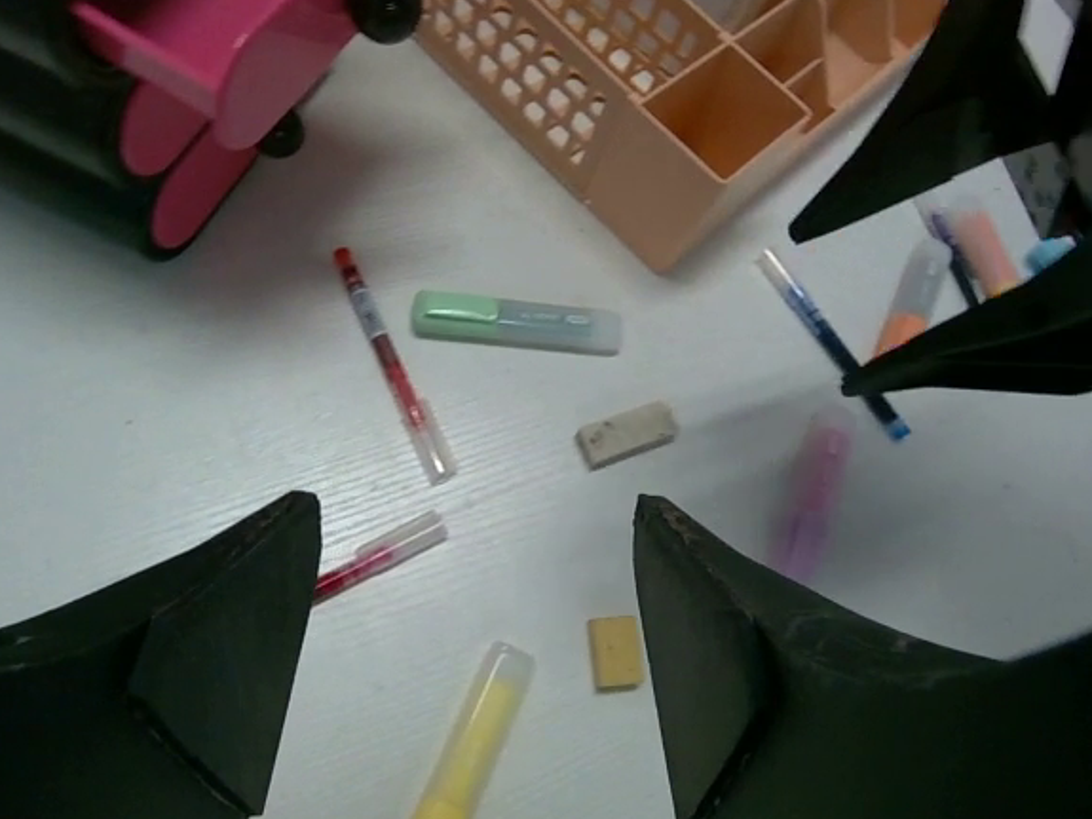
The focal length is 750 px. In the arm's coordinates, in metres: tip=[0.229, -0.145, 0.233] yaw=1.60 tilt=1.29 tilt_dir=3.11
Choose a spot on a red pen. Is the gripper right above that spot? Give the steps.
Red pen: at (432, 449)
Spot straight below the gripper: (388, 644)
Offset right in the picture ≈ 0.017 m
Offset up in the picture ≈ 0.098 m
Picture right, in the arm's axes = (cos(yaw), sin(yaw)) = (cos(1.60), sin(1.60)) = (-0.029, 1.000)
Picture up, in the arm's axes = (-sin(yaw), cos(yaw)) = (-1.000, -0.029)
Move = offset right × picture right + offset up × picture up = 0.017 × (-0.029, 1.000) + 0.098 × (-1.000, -0.029) = (-0.098, 0.014) m
New position = tip + move = (0.229, -0.145) + (-0.098, 0.014) = (0.131, -0.131) m
Distance to move = √((-0.098)² + 0.014²) = 0.099 m
Lined up (within 0.02 m)? 0.099 ≥ 0.02, so no
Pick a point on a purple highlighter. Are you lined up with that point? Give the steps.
Purple highlighter: at (825, 453)
Spot straight below the gripper: (388, 644)
Offset right in the picture ≈ 0.236 m
Offset up in the picture ≈ 0.108 m
Picture right, in the arm's axes = (cos(yaw), sin(yaw)) = (cos(1.60), sin(1.60)) = (-0.029, 1.000)
Picture up, in the arm's axes = (-sin(yaw), cos(yaw)) = (-1.000, -0.029)
Move = offset right × picture right + offset up × picture up = 0.236 × (-0.029, 1.000) + 0.108 × (-1.000, -0.029) = (-0.115, 0.233) m
New position = tip + move = (0.229, -0.145) + (-0.115, 0.233) = (0.114, 0.088) m
Distance to move = √((-0.115)² + 0.233²) = 0.260 m
Lined up (within 0.02 m)? 0.260 ≥ 0.02, so no
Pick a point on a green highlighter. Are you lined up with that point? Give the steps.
Green highlighter: at (449, 316)
Spot straight below the gripper: (388, 644)
Offset right in the picture ≈ 0.021 m
Offset up in the picture ≈ 0.170 m
Picture right, in the arm's axes = (cos(yaw), sin(yaw)) = (cos(1.60), sin(1.60)) = (-0.029, 1.000)
Picture up, in the arm's axes = (-sin(yaw), cos(yaw)) = (-1.000, -0.029)
Move = offset right × picture right + offset up × picture up = 0.021 × (-0.029, 1.000) + 0.170 × (-1.000, -0.029) = (-0.171, 0.016) m
New position = tip + move = (0.229, -0.145) + (-0.171, 0.016) = (0.058, -0.129) m
Distance to move = √((-0.171)² + 0.016²) = 0.172 m
Lined up (within 0.02 m)? 0.172 ≥ 0.02, so no
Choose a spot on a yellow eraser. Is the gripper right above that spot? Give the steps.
Yellow eraser: at (614, 637)
Spot straight below the gripper: (388, 644)
Offset right in the picture ≈ 0.108 m
Offset up in the picture ≈ 0.005 m
Picture right, in the arm's axes = (cos(yaw), sin(yaw)) = (cos(1.60), sin(1.60)) = (-0.029, 1.000)
Picture up, in the arm's axes = (-sin(yaw), cos(yaw)) = (-1.000, -0.029)
Move = offset right × picture right + offset up × picture up = 0.108 × (-0.029, 1.000) + 0.005 × (-1.000, -0.029) = (-0.008, 0.108) m
New position = tip + move = (0.229, -0.145) + (-0.008, 0.108) = (0.221, -0.037) m
Distance to move = √((-0.008)² + 0.108²) = 0.108 m
Lined up (within 0.02 m)? 0.108 ≥ 0.02, so no
